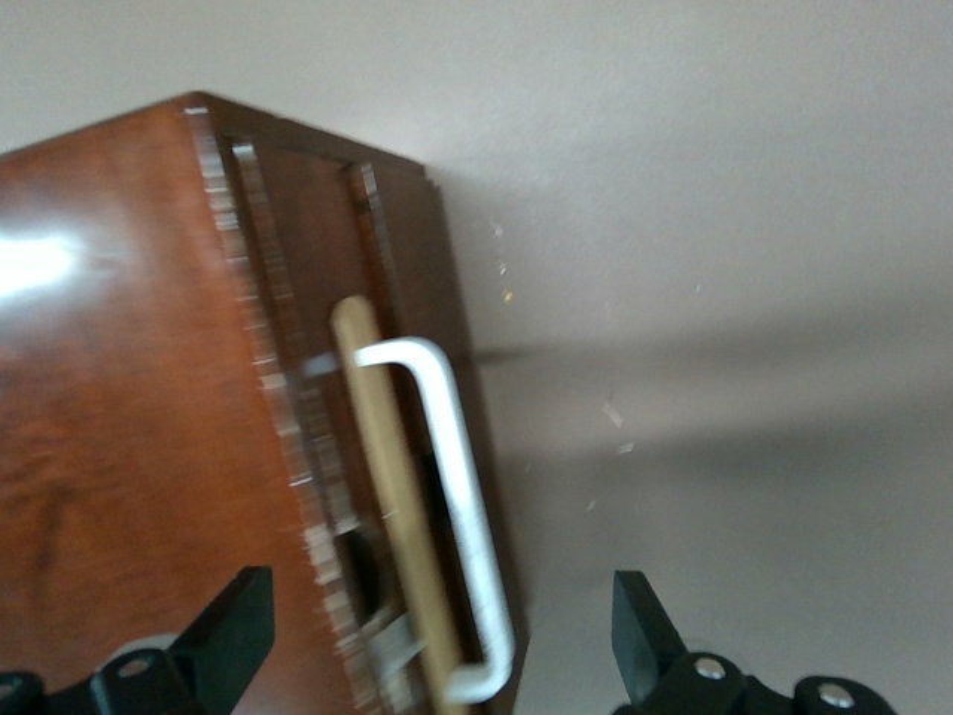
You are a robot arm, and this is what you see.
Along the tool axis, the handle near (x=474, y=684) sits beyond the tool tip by 0.080 m.
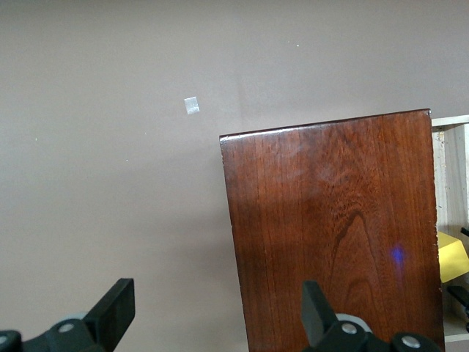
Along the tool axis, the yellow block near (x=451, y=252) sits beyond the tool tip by 0.225 m.
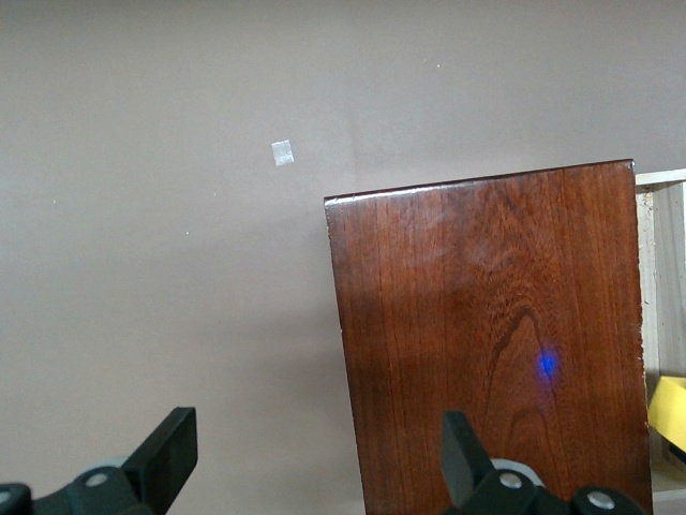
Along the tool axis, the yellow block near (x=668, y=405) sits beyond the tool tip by 0.222 m.
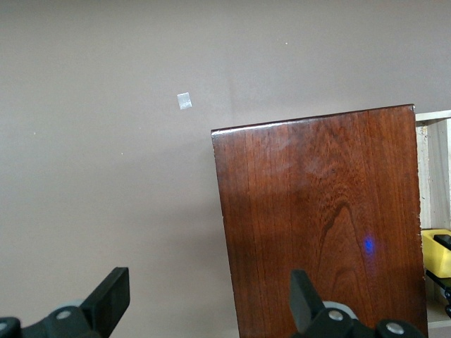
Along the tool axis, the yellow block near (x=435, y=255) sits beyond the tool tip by 0.219 m.
